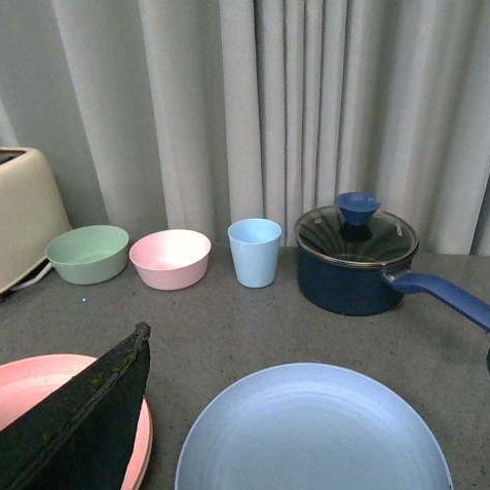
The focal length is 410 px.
<question>the depth at the long handle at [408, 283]?
(1) 47 cm (2) 74 cm</question>
<answer>1</answer>
<question>Sideways adjustment for the long handle?
(1) left by 14 cm (2) right by 14 cm</question>
<answer>2</answer>
